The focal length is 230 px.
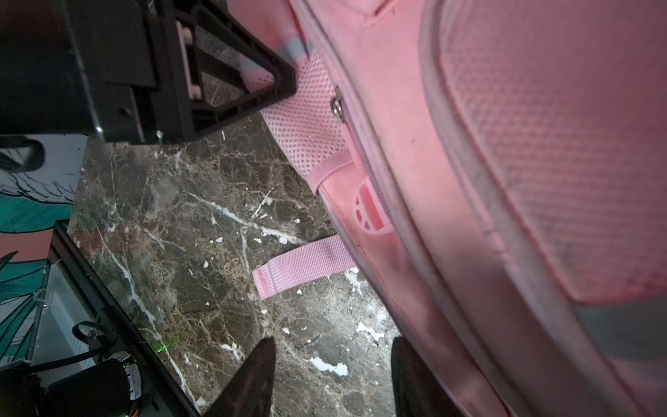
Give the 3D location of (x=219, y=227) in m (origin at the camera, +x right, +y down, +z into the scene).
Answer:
(-0.110, 0.010, 0.232)

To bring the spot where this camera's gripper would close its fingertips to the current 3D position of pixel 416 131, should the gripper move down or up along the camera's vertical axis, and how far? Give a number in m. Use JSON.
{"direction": "up", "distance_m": 0.075}

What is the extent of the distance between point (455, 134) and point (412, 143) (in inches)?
0.58

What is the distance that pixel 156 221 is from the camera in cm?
27.9

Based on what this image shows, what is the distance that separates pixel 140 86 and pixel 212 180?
15.1 centimetres

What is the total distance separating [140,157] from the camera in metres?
0.297

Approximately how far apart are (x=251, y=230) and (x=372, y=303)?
4.80 inches

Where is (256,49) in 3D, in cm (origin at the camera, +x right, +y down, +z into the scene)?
(-4.1, -8.7, 13.1)

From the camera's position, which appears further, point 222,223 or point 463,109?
point 222,223

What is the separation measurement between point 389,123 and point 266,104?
8.9cm

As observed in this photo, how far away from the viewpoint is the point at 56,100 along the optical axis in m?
0.094

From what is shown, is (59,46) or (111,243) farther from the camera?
(111,243)

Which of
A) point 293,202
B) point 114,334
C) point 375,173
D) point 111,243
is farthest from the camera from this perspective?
point 111,243

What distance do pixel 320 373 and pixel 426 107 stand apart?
185mm

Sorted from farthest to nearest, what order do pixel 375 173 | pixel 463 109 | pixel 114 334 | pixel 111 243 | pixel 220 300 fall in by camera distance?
pixel 111 243, pixel 114 334, pixel 220 300, pixel 375 173, pixel 463 109

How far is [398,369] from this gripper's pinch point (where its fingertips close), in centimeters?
3.1

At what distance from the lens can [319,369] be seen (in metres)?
0.181

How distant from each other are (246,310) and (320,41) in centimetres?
20.2

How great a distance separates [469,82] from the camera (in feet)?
0.200

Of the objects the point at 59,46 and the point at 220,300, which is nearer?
the point at 59,46

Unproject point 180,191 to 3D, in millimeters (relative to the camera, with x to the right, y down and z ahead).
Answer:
(-167, -25, 260)

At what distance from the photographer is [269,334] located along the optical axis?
203mm

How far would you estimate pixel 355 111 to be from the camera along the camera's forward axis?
0.089 meters

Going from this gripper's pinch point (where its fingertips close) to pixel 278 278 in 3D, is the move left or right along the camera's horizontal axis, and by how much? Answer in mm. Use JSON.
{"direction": "left", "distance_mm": 43}

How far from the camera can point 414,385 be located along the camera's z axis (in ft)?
0.207

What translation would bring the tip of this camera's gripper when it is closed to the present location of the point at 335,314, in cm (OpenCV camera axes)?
(0.4, 1.9, 8.2)

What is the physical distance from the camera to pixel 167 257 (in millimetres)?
268
